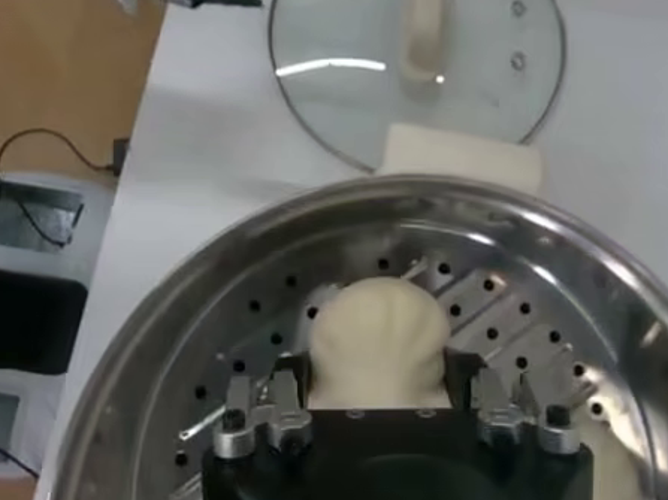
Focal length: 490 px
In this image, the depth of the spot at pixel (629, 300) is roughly 8.8 in.
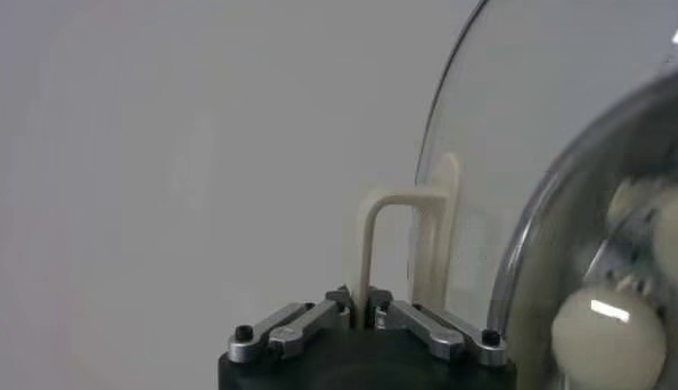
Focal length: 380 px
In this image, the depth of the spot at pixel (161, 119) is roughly 19.0 in.
